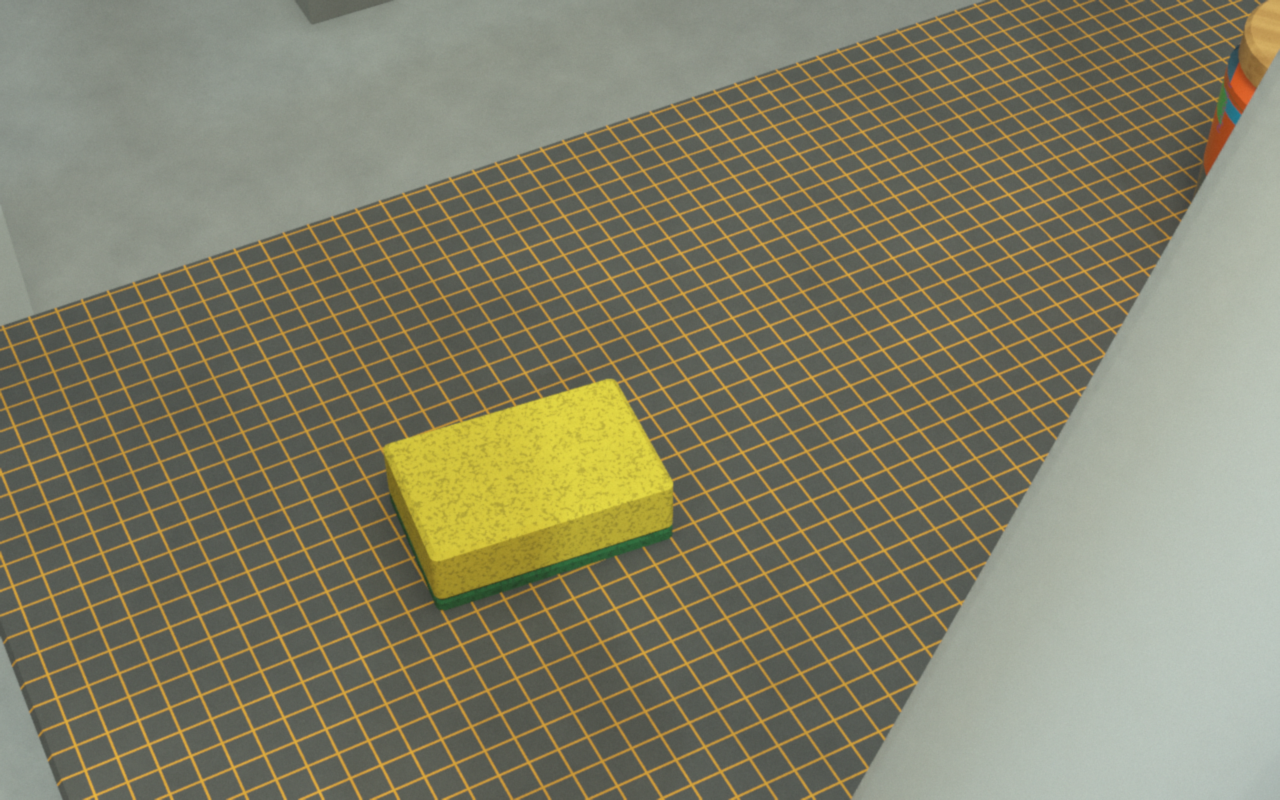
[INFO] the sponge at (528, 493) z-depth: 72.5 cm
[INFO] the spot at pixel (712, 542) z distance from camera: 75.0 cm
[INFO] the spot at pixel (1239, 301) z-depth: 20.9 cm
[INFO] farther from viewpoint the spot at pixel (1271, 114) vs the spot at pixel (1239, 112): The spot at pixel (1239, 112)
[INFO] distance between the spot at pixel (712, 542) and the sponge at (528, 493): 7.4 cm
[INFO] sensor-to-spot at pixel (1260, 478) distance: 21.5 cm
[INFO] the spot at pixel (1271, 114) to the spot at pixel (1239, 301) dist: 1.9 cm
